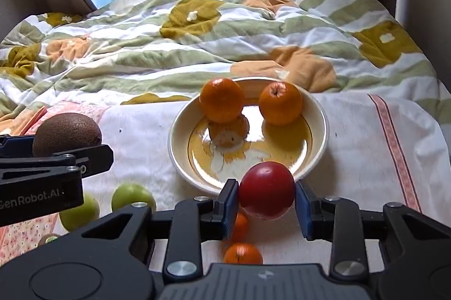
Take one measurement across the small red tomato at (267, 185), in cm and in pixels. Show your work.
Physical size ≈ 2.9 cm
Edge pixels: (261, 218), (273, 162)
Size in pixels = √((273 − 261)² + (218 − 162)²) = 57 px
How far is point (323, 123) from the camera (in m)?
0.350
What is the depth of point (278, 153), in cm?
35.5
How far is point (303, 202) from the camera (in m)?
0.112
